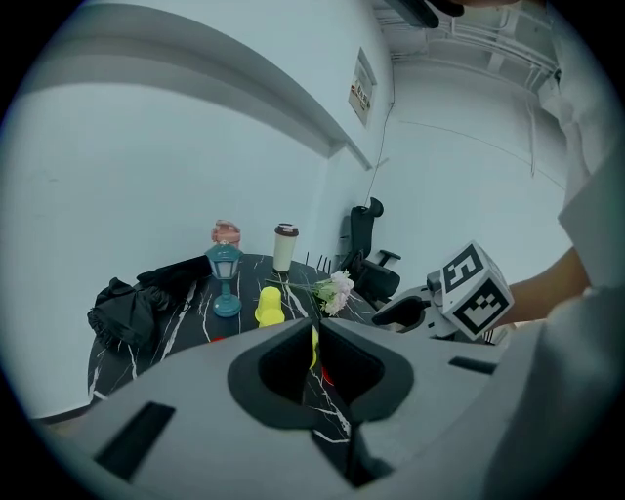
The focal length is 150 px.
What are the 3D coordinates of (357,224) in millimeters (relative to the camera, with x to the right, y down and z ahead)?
(395, -202, 1330)

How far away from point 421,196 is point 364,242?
2.553 feet

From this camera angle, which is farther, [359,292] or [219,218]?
[359,292]

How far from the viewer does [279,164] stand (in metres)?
0.703

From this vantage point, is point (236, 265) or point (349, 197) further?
point (349, 197)

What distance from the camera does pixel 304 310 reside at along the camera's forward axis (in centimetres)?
41.5

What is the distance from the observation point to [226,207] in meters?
0.560

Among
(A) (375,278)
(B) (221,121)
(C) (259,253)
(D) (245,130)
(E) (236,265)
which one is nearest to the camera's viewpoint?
(E) (236,265)

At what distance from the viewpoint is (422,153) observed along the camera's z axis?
119.3 centimetres

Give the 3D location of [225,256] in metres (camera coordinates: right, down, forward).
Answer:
(-0.187, 0.022, 0.276)

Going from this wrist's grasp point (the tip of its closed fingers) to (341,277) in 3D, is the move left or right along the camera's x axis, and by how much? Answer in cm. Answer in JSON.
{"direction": "right", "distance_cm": 7.8}

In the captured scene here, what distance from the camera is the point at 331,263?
5.102ft

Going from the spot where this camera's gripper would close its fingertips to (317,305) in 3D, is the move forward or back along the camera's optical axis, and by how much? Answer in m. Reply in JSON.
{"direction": "forward", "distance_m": 0.339}

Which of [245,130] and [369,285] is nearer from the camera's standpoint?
[245,130]

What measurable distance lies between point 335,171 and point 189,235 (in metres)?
0.985

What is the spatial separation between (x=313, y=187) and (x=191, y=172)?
0.762 meters

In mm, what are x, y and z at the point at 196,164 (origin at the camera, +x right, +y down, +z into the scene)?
(-420, -288, 398)

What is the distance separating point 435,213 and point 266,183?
1.575 m

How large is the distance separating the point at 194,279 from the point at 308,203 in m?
0.831

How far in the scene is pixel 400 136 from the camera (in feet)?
4.137

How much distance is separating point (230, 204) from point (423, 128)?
1955 mm

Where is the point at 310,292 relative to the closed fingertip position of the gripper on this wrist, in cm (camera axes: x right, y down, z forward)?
(-2.7, 11.2, 39.5)

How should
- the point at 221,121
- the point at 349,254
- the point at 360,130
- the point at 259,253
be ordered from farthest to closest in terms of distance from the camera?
the point at 349,254 → the point at 360,130 → the point at 259,253 → the point at 221,121

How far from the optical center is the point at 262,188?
26.65 inches

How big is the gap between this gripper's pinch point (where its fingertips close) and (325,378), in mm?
250

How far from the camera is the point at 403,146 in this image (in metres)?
1.275

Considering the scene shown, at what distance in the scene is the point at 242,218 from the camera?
0.648 meters
